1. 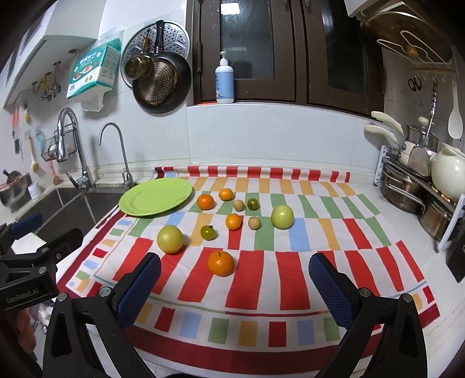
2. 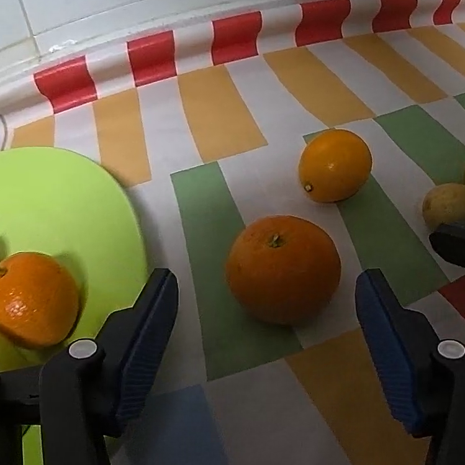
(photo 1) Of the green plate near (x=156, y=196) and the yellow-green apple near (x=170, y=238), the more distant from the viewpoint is the green plate.
